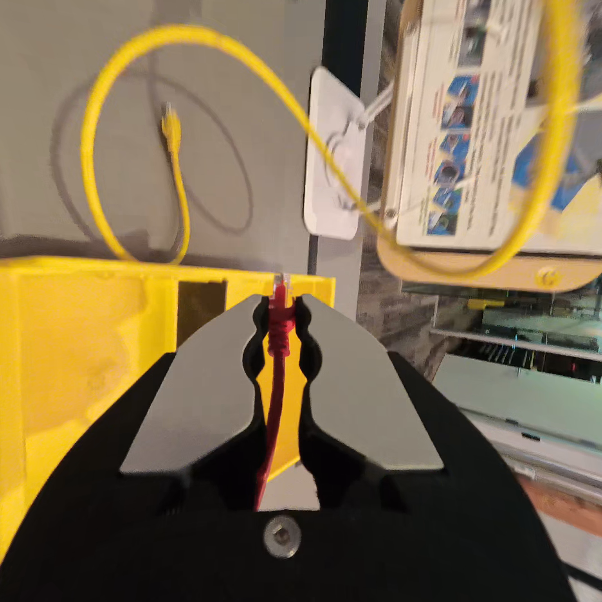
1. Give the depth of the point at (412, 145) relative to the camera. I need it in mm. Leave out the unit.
376
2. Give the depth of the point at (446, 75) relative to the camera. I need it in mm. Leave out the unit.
363
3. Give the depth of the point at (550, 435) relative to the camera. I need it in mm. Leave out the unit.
3383
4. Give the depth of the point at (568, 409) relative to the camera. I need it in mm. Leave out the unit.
3577
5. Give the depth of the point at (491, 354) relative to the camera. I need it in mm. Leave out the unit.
4836
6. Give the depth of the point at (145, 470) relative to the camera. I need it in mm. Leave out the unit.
61
